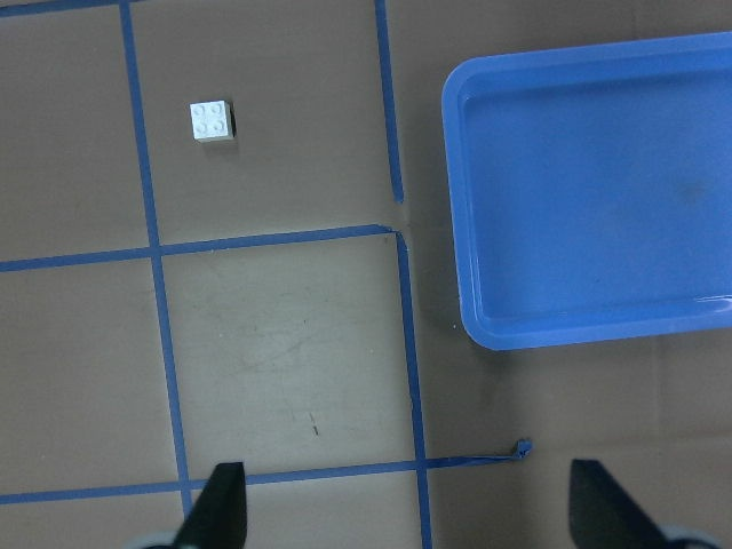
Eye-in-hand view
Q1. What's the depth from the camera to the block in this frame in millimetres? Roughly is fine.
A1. As far as I can tell, the block is 493 mm from the camera.

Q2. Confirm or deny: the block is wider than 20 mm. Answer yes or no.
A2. Yes

